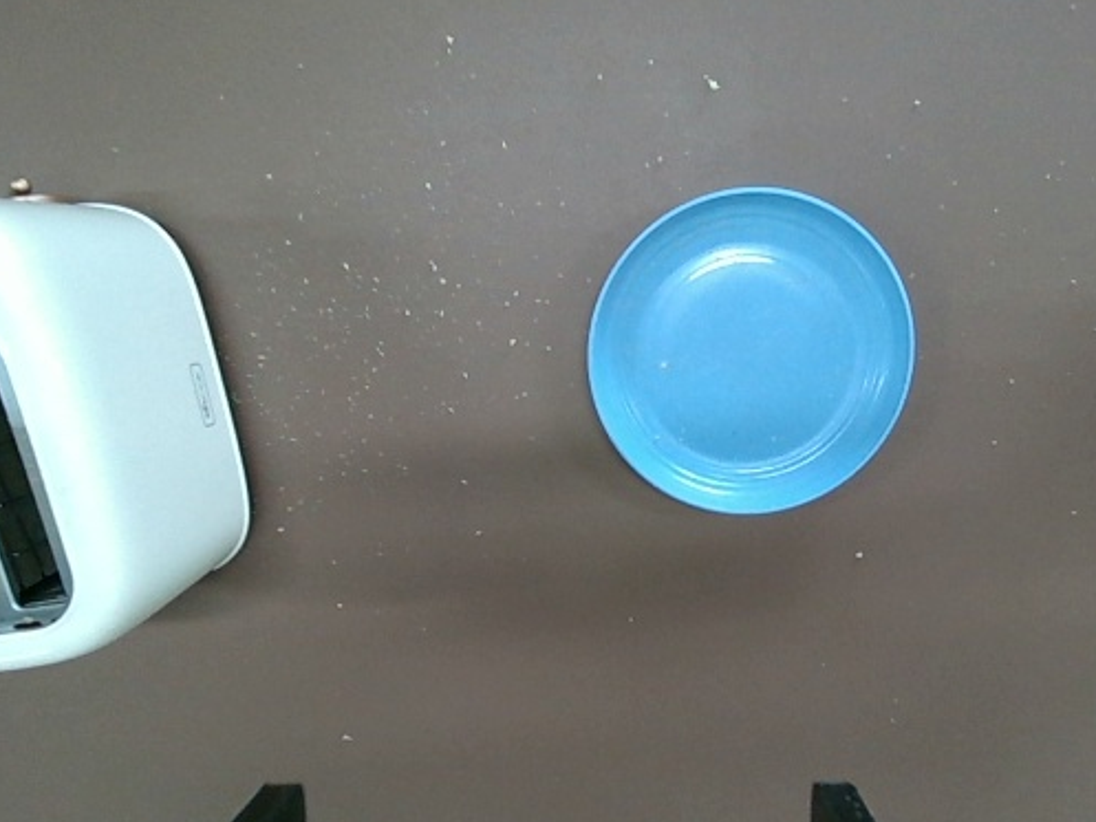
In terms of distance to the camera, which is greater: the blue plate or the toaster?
The blue plate, I'd say.
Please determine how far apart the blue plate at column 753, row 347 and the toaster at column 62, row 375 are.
approx 36.9 centimetres
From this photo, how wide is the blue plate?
It measures about 19.7 centimetres.
